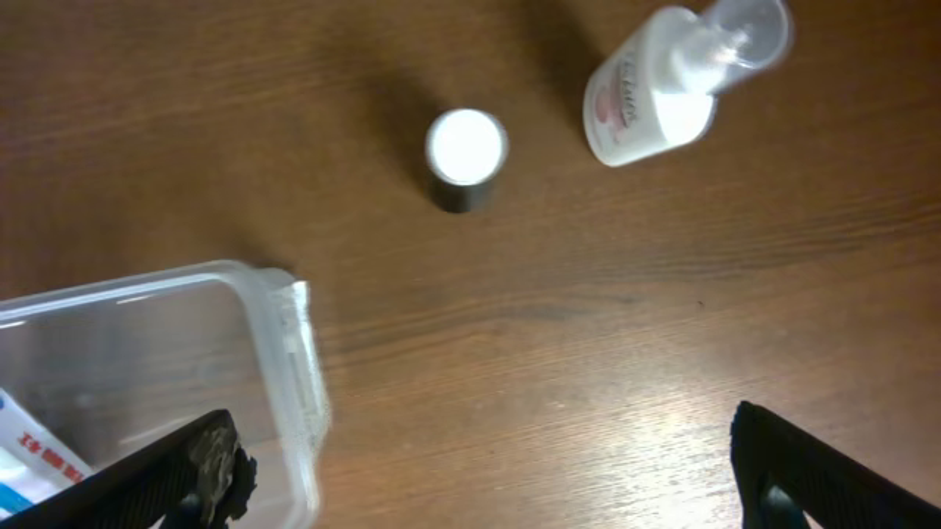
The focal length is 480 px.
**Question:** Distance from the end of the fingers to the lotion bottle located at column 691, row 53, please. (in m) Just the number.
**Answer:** 0.182

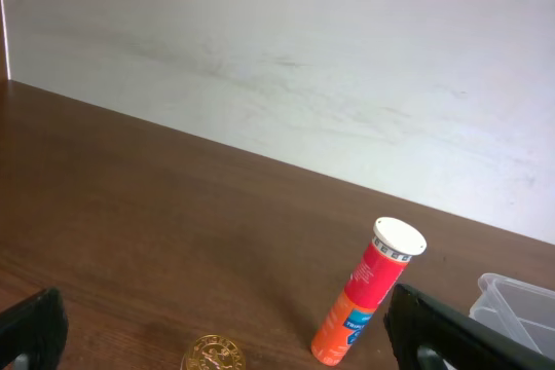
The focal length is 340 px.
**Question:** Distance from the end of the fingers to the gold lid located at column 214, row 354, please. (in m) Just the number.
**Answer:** 0.194

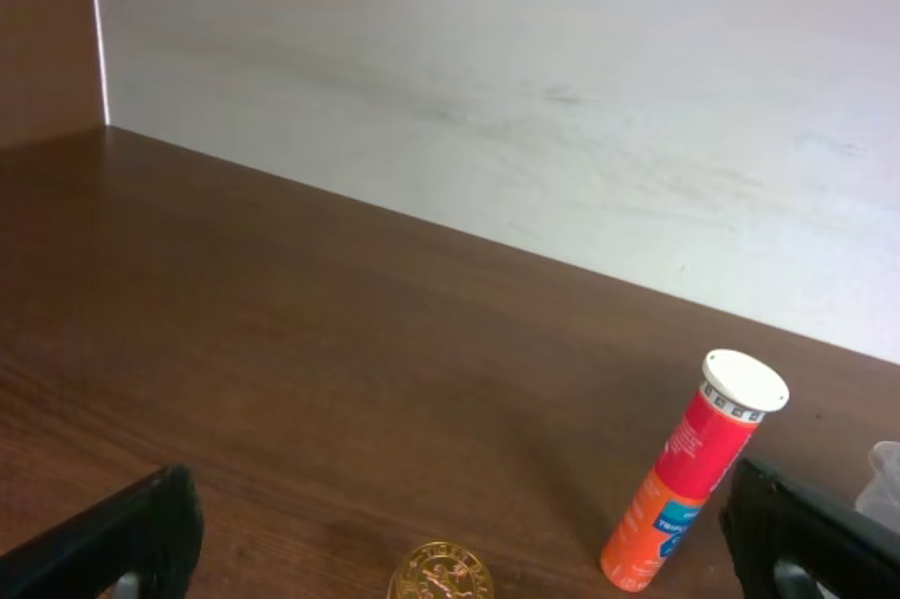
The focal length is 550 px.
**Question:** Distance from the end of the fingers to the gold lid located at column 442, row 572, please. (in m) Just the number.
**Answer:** 0.193

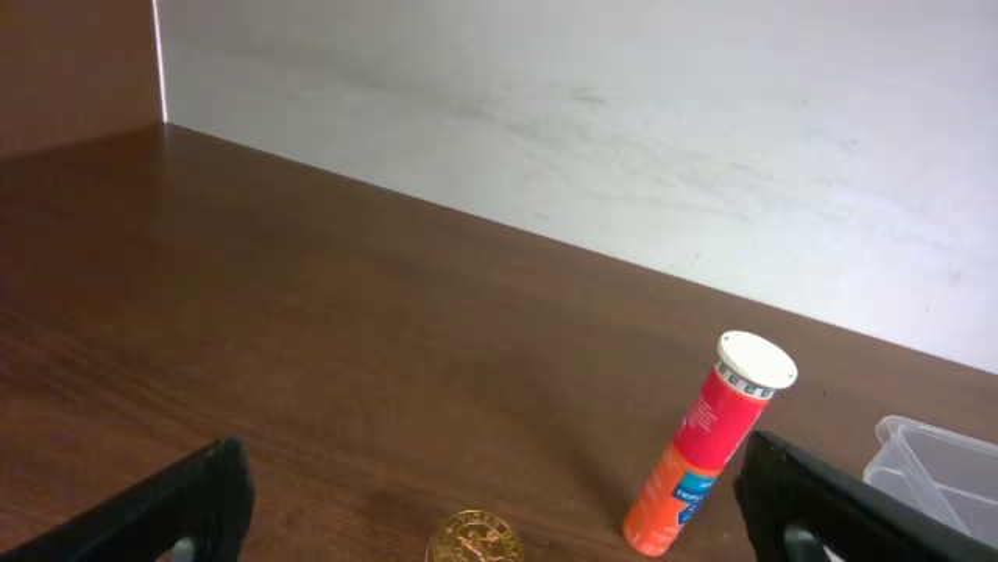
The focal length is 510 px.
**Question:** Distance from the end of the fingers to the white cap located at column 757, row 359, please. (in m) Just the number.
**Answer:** 0.161

